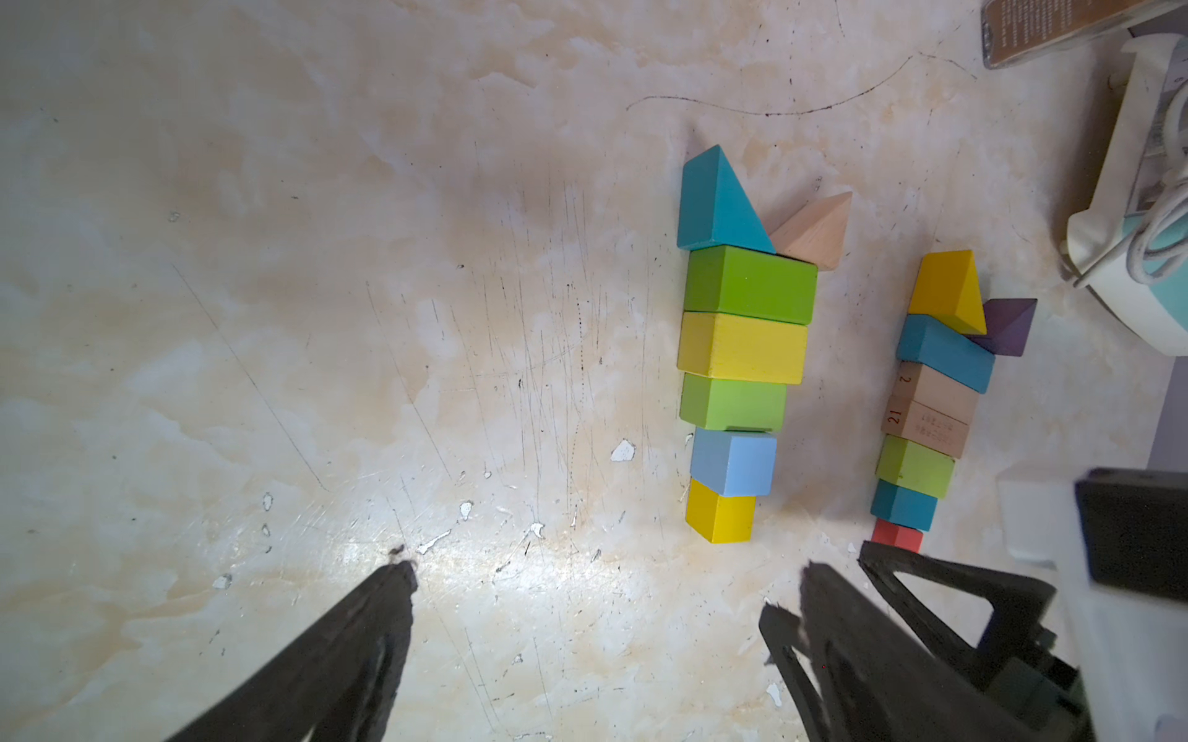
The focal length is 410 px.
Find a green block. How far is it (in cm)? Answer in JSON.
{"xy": [740, 282], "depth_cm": 19.8}
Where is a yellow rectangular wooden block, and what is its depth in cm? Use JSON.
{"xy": [744, 349], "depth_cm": 20.4}
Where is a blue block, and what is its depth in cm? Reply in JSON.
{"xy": [719, 220], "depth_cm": 19.1}
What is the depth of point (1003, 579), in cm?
20.6
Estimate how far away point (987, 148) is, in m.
0.310
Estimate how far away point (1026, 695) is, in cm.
15.3
